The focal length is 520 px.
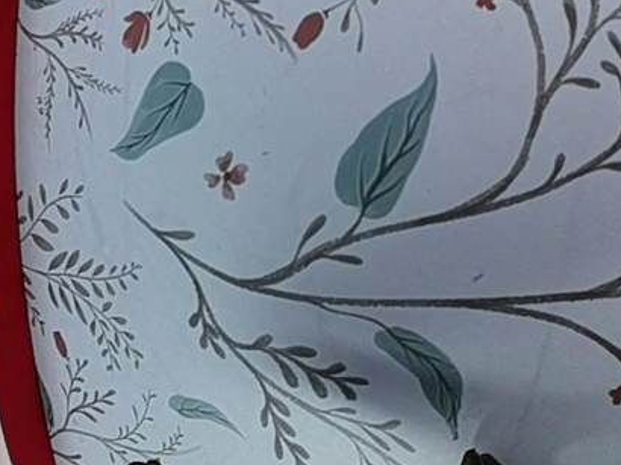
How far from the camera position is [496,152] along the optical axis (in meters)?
0.089

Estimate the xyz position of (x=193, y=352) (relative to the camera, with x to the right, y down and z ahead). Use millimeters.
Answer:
(-30, 31, 129)

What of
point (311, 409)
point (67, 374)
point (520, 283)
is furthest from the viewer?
point (67, 374)

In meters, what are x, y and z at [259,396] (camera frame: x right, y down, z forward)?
(-0.012, 0.040, 0.121)

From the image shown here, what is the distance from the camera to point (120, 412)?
148mm

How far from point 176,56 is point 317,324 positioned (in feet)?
0.238

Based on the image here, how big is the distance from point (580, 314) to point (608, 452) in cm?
3.0

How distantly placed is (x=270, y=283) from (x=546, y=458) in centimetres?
7.1

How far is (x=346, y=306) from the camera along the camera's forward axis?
0.352ft

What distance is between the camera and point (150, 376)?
13.8 centimetres

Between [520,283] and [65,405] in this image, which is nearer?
[520,283]

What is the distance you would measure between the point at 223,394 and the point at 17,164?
0.352 ft

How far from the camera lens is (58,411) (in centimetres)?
16.7

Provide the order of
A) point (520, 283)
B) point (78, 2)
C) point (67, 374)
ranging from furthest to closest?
1. point (67, 374)
2. point (78, 2)
3. point (520, 283)

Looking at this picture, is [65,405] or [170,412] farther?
[65,405]

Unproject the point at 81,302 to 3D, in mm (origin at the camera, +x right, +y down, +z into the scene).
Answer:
(-71, 22, 149)

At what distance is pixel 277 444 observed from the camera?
12.1 centimetres

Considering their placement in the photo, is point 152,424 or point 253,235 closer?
point 253,235

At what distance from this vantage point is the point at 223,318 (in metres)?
0.123

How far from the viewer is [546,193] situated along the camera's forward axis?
86 mm

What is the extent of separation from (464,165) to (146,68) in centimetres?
8.4

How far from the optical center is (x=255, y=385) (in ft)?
0.398

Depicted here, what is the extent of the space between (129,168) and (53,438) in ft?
0.383
